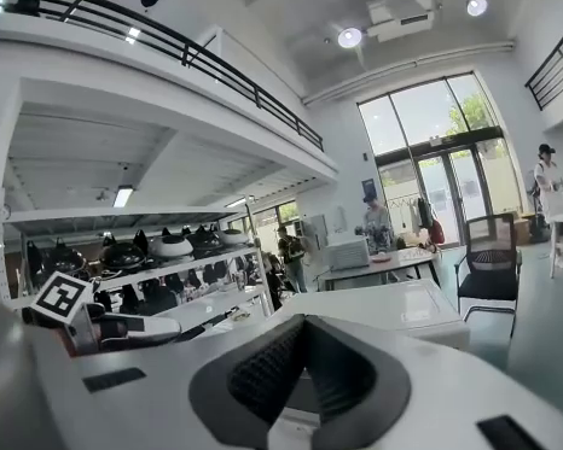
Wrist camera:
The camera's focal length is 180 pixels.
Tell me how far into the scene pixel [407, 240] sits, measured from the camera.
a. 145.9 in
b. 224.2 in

a. 145.9 in

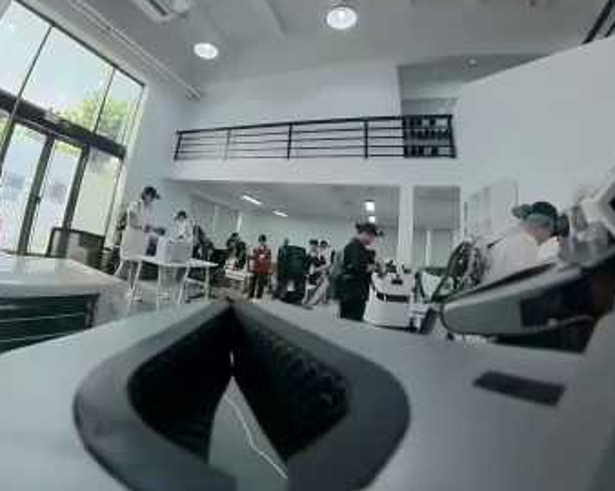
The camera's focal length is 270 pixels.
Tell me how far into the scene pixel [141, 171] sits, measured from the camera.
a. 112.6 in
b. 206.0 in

b. 206.0 in

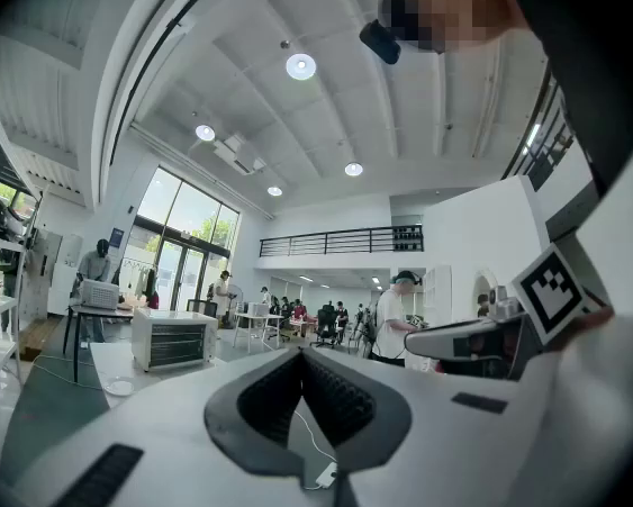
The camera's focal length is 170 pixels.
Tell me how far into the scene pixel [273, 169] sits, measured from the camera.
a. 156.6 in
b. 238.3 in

b. 238.3 in

